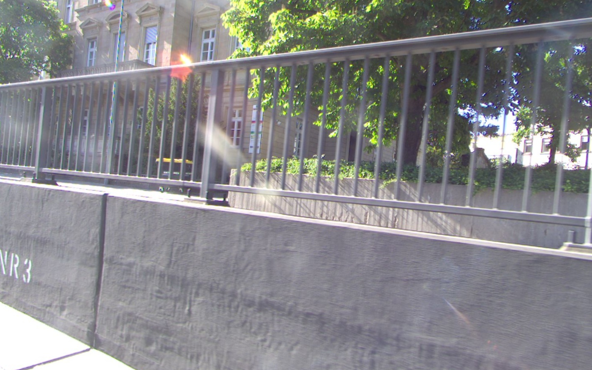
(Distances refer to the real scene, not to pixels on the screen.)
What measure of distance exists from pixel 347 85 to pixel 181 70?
1.42 meters

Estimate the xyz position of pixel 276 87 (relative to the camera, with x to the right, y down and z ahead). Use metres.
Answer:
(-0.12, -0.61, 2.75)

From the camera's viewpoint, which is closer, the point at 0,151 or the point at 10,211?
the point at 10,211

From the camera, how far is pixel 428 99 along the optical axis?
2213 mm

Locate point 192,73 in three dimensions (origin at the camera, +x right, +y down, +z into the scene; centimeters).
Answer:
(-77, -80, 321)

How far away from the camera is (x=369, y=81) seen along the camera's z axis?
7.68 feet

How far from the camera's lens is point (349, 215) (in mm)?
8443

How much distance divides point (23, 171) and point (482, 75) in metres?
4.54

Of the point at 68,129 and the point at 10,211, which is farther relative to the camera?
the point at 68,129

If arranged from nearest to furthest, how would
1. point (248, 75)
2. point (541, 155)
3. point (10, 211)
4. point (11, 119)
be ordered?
point (248, 75) → point (10, 211) → point (11, 119) → point (541, 155)

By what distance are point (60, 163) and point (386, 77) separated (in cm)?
333

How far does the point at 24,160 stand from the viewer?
455 cm

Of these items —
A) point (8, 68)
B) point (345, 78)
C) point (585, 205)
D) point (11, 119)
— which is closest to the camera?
point (345, 78)

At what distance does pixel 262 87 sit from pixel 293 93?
0.26 meters

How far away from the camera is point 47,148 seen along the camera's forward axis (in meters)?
4.45

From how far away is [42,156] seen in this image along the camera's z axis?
439 cm

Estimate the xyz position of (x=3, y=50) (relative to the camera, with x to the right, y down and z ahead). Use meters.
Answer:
(-18.38, -8.11, 27.48)

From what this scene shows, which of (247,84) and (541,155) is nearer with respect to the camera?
(247,84)

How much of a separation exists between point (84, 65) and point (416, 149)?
24.2 metres

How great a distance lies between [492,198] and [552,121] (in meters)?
2.70

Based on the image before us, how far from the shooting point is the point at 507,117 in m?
1.98

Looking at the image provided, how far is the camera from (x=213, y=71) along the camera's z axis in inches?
121

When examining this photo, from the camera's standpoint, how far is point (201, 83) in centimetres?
316
